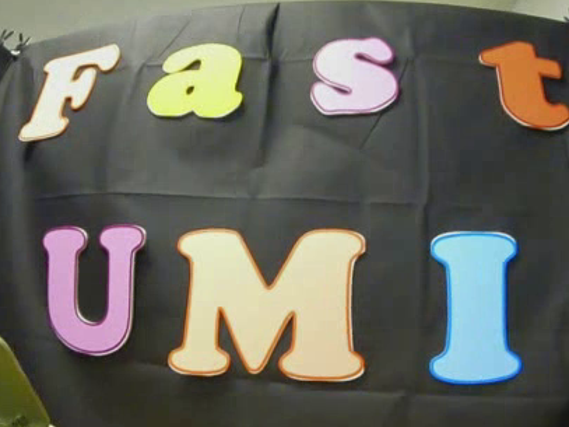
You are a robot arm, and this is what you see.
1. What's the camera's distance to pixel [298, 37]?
107.5 cm
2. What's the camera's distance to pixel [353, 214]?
82.9 cm
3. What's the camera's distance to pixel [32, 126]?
109.4 cm
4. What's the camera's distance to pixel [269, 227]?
84.4 cm
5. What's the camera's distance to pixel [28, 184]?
101.1 cm
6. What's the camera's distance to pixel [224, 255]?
83.0 cm
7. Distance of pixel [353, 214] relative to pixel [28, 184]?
79.8 cm
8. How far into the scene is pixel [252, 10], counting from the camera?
115.4 cm
